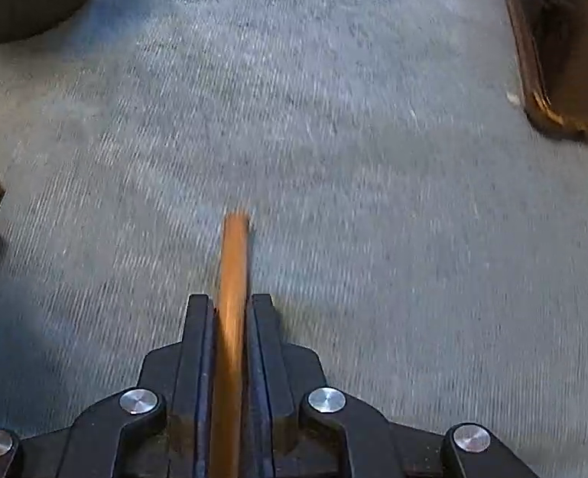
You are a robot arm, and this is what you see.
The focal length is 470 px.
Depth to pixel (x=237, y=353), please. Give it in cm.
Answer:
12.1 cm.
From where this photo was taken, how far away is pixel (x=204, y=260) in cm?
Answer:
13.6 cm.
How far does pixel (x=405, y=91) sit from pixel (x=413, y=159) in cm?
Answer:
2.8 cm.
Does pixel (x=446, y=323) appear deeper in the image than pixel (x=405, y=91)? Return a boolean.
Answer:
False
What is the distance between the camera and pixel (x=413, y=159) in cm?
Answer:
14.9 cm.
